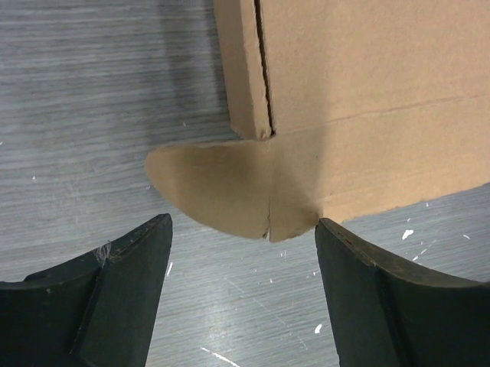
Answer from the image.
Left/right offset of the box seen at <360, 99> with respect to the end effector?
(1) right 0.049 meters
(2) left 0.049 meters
(1) right 0.049 meters
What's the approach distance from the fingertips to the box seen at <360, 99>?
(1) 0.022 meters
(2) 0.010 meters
(1) 0.022 meters
